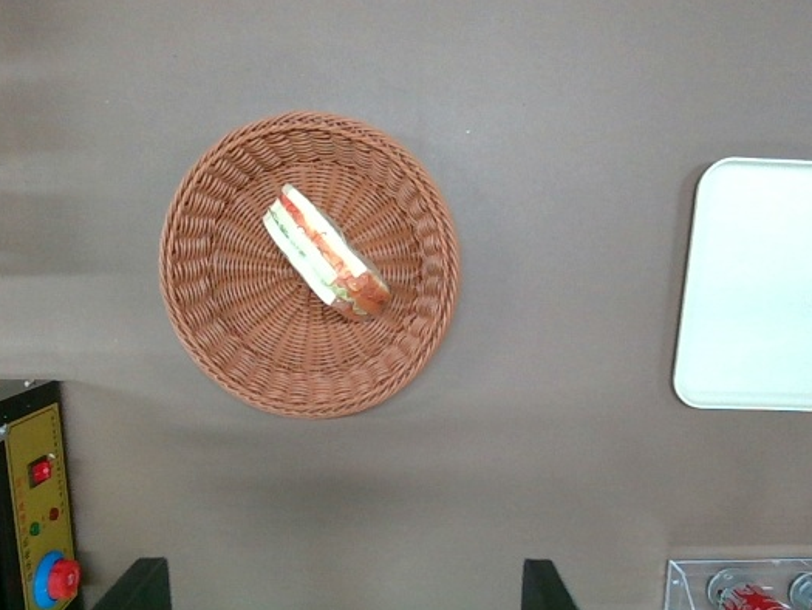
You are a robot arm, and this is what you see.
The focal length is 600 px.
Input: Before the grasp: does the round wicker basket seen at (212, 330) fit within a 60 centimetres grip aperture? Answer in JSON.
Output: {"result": true}
